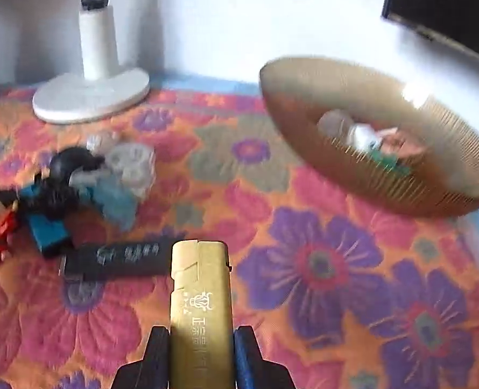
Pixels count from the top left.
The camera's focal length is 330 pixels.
I want to know how far the gold ribbed bowl located at (383, 140) is from the gold lighter located at (202, 333). 32.1 centimetres
Tell me the distance between the black lighter located at (119, 261) and the spot at pixel (388, 347). 18.1 centimetres
what is distance of the spot at pixel (38, 217) to the camera 20.9 centimetres
